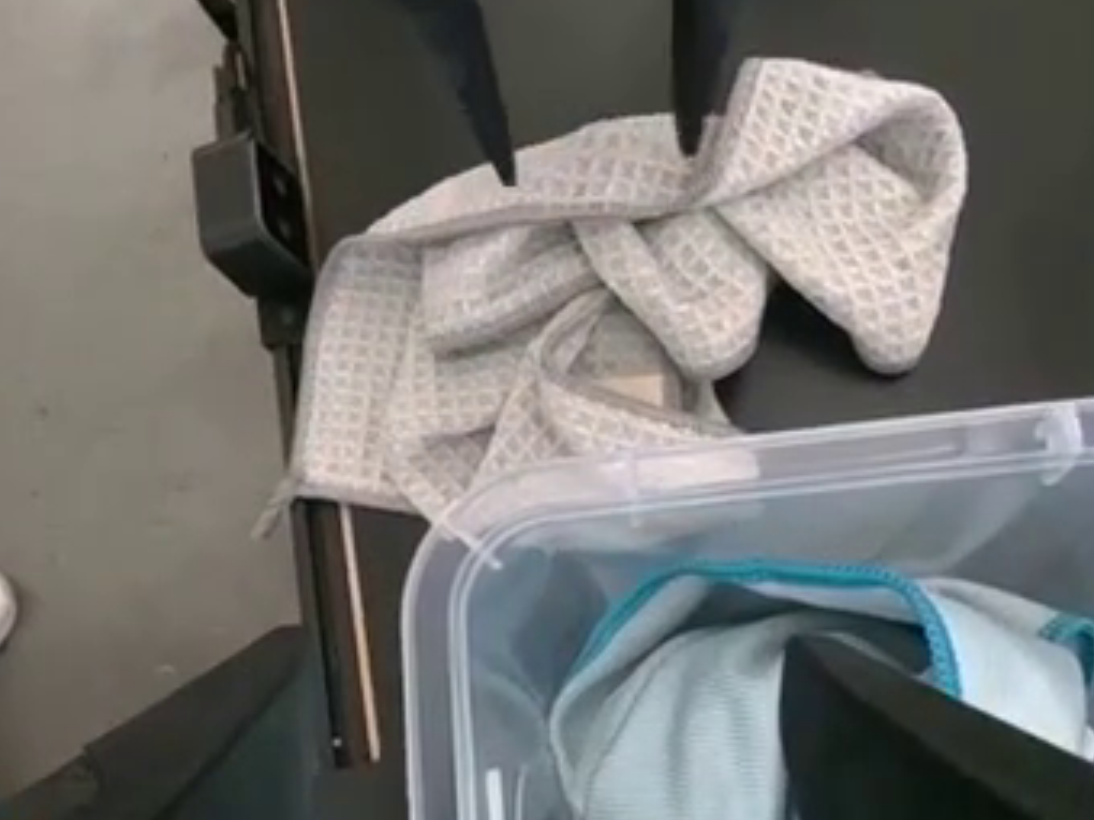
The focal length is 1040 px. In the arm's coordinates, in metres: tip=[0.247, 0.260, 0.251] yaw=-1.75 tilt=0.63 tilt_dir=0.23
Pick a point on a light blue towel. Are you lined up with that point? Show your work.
Light blue towel: at (715, 773)
Where the gripper would land if lowered vertically: (680, 697)
Gap right in the picture: about 0.007 m
Gap up in the picture: about -0.017 m
Picture right, in the arm's axes = (cos(yaw), sin(yaw)) = (cos(-1.75), sin(-1.75)) = (-0.178, -0.984)
Picture up, in the arm's axes = (-sin(yaw), cos(yaw)) = (0.984, -0.178)
Move = gap right * picture right + gap up * picture up = 0.007 * (-0.178, -0.984) + (-0.017) * (0.984, -0.178) = (-0.018, -0.004) m
Goal = tip + move = (0.247, 0.260) + (-0.018, -0.004) = (0.229, 0.256) m
Length of the move = sqrt((-0.018)^2 + (-0.004)^2) = 0.018 m
Lined up (within 0.02 m)? 0.018 < 0.02, so yes
